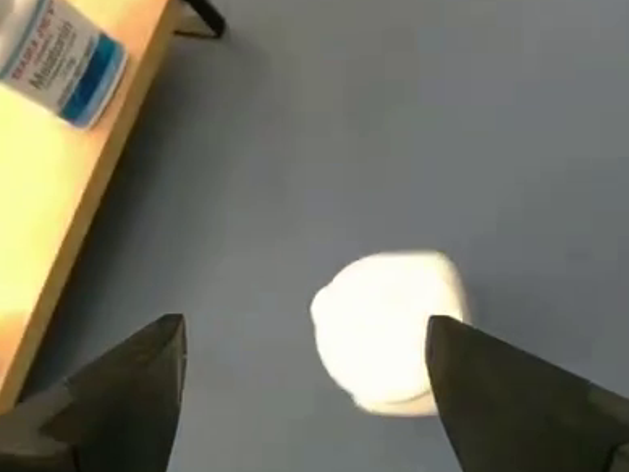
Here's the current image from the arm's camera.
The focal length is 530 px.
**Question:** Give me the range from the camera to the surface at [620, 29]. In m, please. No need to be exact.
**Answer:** The surface at [620, 29] sits about 0.23 m away.

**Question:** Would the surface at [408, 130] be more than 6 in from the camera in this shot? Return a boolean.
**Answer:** true

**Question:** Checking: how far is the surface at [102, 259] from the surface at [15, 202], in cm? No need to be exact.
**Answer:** That's roughly 6 cm.

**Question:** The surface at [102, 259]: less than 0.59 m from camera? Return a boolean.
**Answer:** true

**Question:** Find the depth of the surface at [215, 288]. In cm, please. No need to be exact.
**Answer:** About 27 cm.

